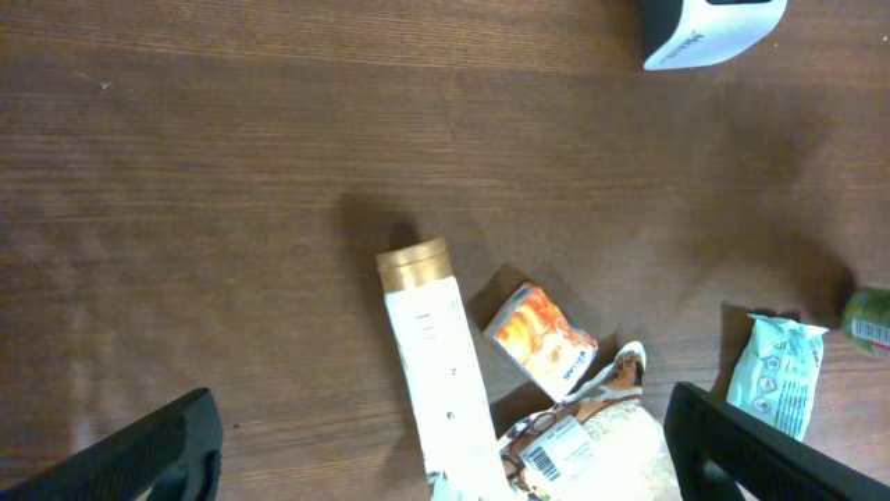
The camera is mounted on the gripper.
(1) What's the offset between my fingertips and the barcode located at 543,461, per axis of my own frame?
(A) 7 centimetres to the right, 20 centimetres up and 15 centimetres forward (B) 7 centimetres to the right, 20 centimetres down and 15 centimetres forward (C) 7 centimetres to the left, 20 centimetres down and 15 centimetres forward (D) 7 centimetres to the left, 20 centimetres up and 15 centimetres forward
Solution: B
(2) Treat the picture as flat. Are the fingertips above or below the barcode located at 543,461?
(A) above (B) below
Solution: A
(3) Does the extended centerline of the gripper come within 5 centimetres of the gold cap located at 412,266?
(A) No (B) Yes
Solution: A
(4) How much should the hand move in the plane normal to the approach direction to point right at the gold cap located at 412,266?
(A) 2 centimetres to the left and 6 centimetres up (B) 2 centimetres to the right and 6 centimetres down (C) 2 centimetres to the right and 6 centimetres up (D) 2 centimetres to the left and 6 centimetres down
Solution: D
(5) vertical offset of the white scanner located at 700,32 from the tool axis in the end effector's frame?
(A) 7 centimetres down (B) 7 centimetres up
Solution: B
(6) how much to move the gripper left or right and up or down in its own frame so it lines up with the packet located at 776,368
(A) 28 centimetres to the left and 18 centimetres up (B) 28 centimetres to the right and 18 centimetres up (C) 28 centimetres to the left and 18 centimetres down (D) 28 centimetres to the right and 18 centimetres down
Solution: D
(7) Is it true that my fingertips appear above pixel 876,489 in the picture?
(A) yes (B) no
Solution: A
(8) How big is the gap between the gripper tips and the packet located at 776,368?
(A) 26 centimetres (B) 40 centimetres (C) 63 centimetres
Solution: B
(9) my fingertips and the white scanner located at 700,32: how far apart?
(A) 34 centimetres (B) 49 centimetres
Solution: A
